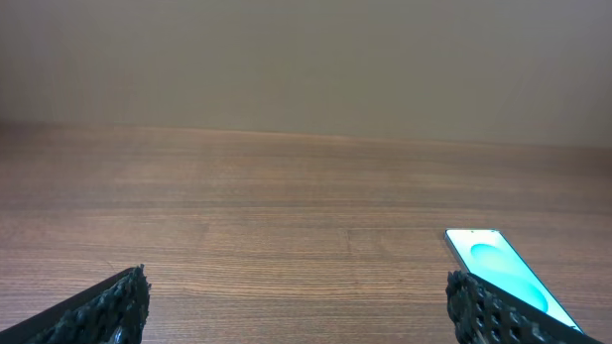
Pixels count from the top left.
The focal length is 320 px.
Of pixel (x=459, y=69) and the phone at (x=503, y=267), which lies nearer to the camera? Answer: phone at (x=503, y=267)
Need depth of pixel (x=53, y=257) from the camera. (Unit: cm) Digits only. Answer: 31.9
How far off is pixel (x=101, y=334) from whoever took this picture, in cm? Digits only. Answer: 7.5
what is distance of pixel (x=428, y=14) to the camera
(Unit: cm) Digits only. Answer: 53.2
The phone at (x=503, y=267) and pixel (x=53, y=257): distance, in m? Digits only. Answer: 0.466
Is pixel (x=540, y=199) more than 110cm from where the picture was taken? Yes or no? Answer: No
